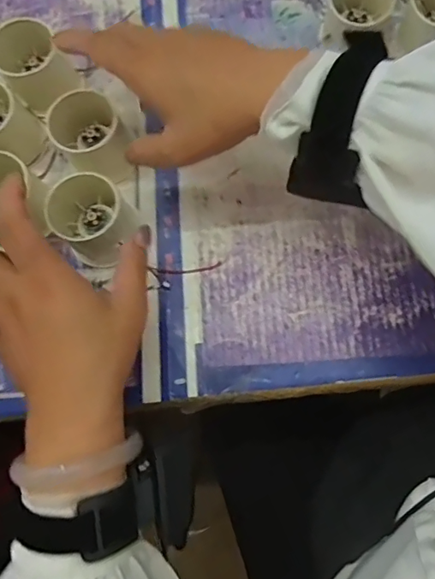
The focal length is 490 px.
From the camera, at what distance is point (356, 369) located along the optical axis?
1.122ft

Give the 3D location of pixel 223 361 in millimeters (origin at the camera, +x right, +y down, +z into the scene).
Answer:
(6, 52, 356)

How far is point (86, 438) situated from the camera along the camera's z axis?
0.28m

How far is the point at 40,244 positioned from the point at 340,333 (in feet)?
0.68

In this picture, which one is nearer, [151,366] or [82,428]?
[82,428]

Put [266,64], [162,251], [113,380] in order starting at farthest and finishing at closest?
1. [162,251]
2. [113,380]
3. [266,64]

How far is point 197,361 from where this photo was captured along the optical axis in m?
0.36

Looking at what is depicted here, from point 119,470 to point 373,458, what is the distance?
0.24 meters

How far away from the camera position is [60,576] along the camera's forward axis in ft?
0.88

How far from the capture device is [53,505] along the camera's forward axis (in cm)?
27.2

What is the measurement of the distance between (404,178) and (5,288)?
222mm

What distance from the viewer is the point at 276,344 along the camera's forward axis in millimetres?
353

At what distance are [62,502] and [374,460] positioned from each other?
0.27m

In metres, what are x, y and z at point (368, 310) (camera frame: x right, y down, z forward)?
(0.112, 0.015, 0.351)

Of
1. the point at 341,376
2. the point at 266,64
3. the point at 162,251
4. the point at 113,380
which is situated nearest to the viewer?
the point at 266,64

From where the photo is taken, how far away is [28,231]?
0.29m

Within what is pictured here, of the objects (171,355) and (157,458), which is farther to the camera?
(171,355)

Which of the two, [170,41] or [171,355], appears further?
[171,355]

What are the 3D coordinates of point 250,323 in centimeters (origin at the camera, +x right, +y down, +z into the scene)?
(2.5, 2.5, 35.9)

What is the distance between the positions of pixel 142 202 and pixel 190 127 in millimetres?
126

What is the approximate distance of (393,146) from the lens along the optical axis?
0.23m

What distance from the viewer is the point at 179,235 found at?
0.38 m

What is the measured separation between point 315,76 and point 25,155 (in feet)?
0.83
